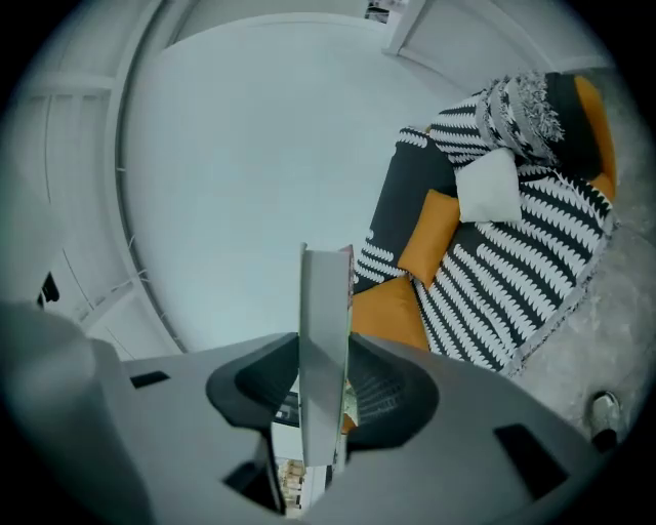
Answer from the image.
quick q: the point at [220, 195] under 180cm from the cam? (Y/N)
Y

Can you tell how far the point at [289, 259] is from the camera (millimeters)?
890mm

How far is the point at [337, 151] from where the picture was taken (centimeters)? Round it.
62cm

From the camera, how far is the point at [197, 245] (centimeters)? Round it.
90cm

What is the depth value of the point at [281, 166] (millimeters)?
664mm

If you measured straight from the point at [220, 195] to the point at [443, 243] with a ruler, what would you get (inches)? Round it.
43in

